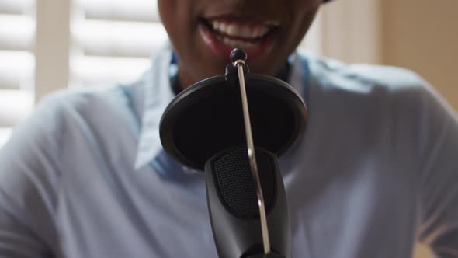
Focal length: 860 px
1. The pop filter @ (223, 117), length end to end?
Maybe 9.4 centimetres.
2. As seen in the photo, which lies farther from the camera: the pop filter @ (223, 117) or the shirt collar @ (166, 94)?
Looks like the shirt collar.
